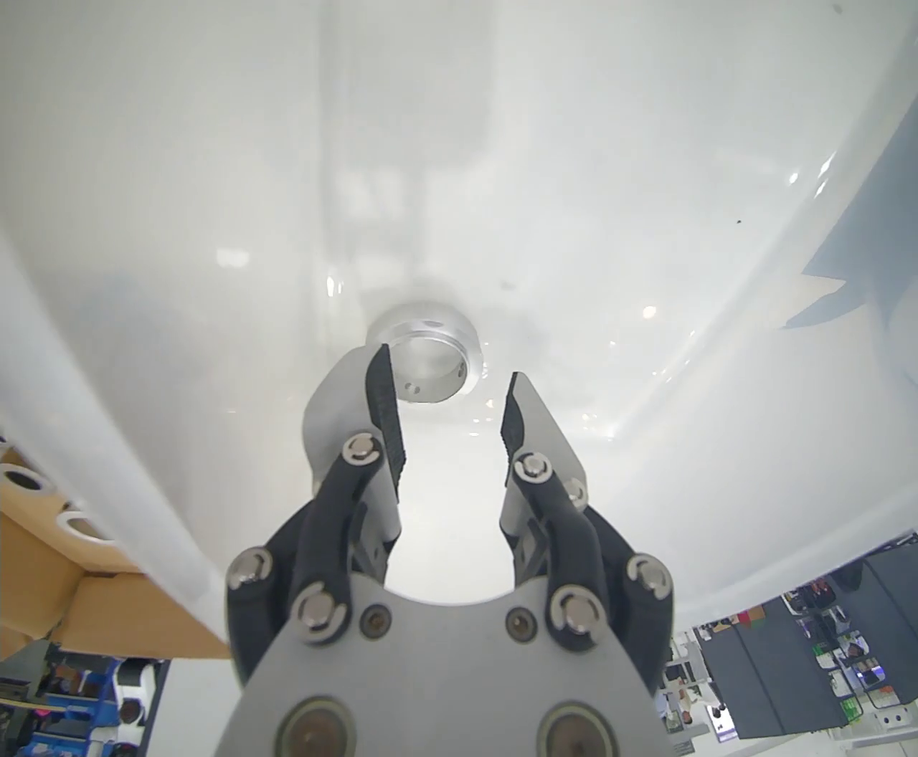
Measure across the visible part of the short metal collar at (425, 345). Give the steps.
Physical span ~ 4.6 cm
Edges: (401, 304), (455, 394)
Apparent span = sqrt((455 - 401)**2 + (394 - 304)**2) = 105 px
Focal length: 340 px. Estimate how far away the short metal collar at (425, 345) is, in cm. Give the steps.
Depth = focal length * physical span / apparent span = 340 * 4.6 / 105 = 14.9 cm
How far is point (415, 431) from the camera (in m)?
0.182
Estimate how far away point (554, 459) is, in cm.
9.4
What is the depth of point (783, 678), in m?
2.621
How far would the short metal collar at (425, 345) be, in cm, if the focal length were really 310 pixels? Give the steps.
Depth = focal length * physical span / apparent span = 310 * 4.6 / 105 = 13.6 cm
